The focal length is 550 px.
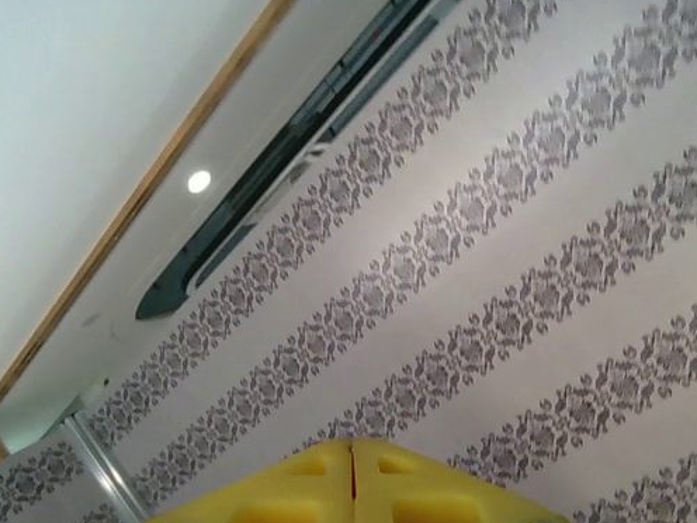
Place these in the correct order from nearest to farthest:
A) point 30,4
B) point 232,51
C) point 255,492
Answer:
point 255,492 < point 30,4 < point 232,51

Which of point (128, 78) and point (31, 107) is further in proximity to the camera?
point (128, 78)

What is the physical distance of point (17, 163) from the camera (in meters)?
1.775

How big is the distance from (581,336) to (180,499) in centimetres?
72.4

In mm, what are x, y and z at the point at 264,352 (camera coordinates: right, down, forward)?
(-126, 137, 836)

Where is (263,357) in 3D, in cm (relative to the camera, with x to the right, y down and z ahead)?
(-12.9, 14.6, 83.8)

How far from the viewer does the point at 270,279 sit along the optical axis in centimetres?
80.9

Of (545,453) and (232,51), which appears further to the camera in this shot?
(232,51)

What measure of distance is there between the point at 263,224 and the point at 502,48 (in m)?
0.392

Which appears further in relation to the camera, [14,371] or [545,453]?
[14,371]

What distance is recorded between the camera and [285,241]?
0.785m

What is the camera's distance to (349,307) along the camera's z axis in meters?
0.764

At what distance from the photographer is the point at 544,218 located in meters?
0.634

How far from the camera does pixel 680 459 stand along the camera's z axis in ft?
2.034

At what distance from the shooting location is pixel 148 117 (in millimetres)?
2033

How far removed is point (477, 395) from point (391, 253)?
21.3cm

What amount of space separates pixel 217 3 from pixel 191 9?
0.097 metres

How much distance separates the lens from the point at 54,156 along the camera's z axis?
73.47 inches

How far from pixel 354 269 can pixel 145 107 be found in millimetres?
1536

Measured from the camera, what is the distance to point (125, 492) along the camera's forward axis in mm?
985

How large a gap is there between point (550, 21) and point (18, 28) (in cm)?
135.9

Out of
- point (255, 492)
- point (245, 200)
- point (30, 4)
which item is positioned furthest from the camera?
point (245, 200)

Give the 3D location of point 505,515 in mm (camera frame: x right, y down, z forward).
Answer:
(19, 30, 66)
